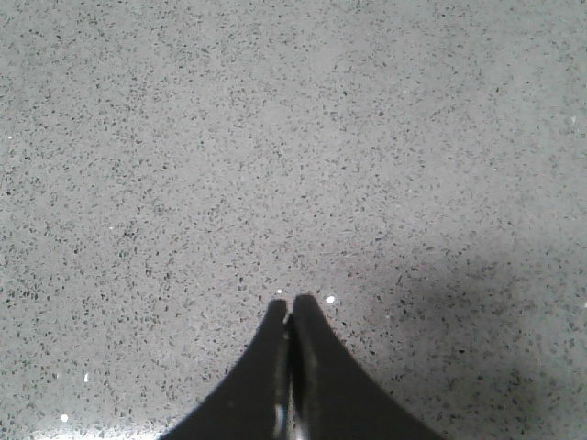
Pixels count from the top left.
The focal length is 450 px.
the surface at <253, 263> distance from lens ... 0.255 meters.
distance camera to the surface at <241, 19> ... 0.316 meters.
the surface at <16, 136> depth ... 0.294 meters.
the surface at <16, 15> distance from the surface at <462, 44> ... 0.315 meters.
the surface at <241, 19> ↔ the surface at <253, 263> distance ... 0.174 meters.
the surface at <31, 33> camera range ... 0.322 meters.
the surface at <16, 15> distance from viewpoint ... 0.329 meters.
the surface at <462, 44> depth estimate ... 0.299 meters.
